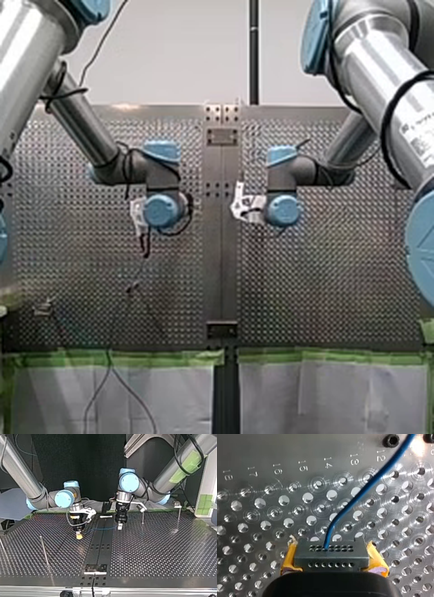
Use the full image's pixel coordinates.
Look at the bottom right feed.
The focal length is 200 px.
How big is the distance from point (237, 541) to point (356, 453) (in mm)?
127

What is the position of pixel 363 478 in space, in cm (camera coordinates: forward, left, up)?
(16.2, -3.0, 2.9)

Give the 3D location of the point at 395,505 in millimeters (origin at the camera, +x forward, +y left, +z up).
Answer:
(168, -58, 8)

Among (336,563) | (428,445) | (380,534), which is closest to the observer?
(336,563)

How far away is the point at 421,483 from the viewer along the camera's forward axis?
162 millimetres

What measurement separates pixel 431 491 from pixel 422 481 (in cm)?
1.1

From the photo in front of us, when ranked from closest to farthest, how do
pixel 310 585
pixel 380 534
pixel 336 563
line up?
pixel 310 585 → pixel 336 563 → pixel 380 534

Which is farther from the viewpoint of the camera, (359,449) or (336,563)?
(359,449)

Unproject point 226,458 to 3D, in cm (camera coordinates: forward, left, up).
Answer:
(16.0, 7.6, 4.3)

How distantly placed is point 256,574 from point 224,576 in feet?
0.102

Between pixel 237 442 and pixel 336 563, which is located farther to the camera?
pixel 237 442

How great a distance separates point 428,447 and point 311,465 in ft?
0.290

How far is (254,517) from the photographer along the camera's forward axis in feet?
0.575

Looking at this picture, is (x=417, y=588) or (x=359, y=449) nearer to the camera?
(x=359, y=449)

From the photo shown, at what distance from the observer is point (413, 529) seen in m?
0.175

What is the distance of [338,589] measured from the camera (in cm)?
7.2

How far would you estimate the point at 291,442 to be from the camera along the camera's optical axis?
0.155m

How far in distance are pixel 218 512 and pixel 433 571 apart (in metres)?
0.198

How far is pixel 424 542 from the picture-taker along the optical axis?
0.179 metres

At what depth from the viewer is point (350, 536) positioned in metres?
0.179

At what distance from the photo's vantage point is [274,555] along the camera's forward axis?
0.187 meters

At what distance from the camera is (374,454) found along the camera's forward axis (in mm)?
156

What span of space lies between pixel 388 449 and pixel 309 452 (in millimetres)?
60
